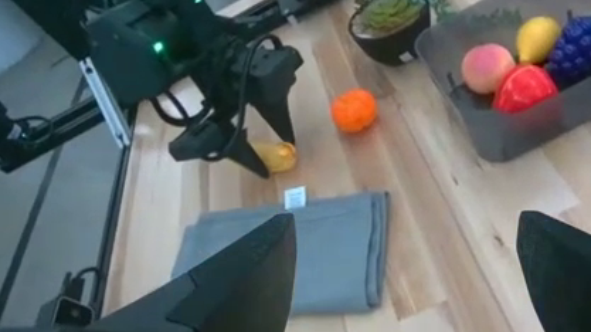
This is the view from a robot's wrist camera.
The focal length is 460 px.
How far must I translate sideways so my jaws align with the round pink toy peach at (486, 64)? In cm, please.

For the round pink toy peach at (486, 64): 10.8 cm right.

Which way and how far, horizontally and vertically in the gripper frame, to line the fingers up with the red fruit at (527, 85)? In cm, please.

The in-plane displacement from the gripper axis to the red fruit at (527, 85) amounts to 13.1 cm right and 3.3 cm down.

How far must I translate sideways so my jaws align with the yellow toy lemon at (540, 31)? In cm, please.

For the yellow toy lemon at (540, 31): 16.2 cm right.

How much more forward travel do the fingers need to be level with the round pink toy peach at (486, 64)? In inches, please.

Approx. 14.1 in.

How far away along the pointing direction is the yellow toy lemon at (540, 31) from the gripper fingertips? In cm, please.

Around 37.2 cm forward.

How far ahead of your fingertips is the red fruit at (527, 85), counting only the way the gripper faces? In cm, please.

30.1 cm or so.

